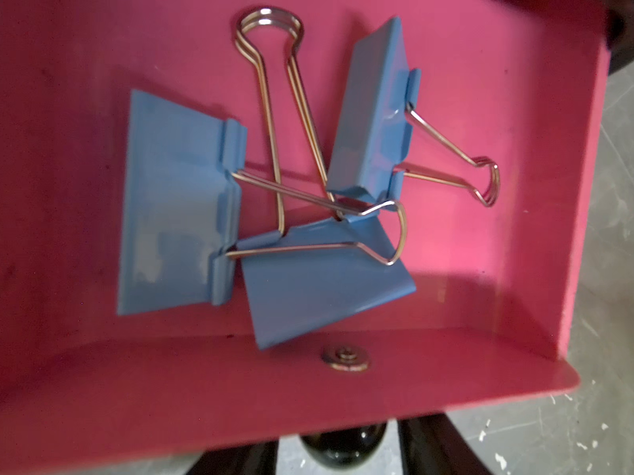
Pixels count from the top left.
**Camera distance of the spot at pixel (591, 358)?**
157 millimeters.

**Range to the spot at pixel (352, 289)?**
80 millimeters.

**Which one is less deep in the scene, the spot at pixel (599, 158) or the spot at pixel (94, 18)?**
The spot at pixel (94, 18).

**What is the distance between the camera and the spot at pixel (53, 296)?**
75 millimeters.

